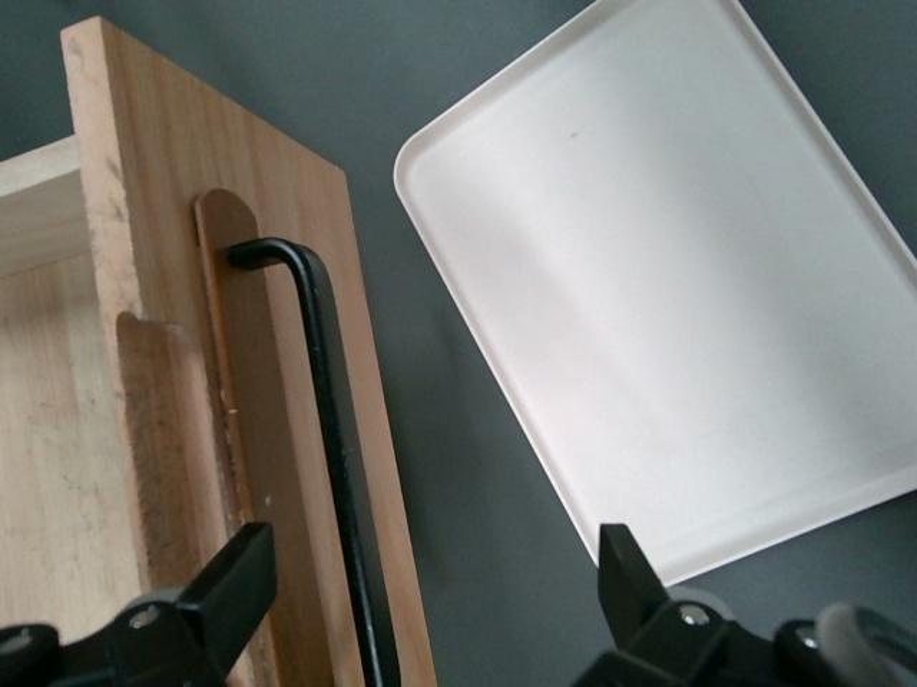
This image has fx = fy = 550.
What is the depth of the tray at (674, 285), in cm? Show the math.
True size ≈ 39.5 cm
Edges: (554, 33), (817, 527)
Size in the image = √((817 - 554)² + (527 - 33)²) = 560 px
Depth = focal length · true size / size in the image = 550 · 39.5 / 560 = 38.8 cm
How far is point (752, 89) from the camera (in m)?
0.373
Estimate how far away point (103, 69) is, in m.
0.157
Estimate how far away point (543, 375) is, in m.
0.419
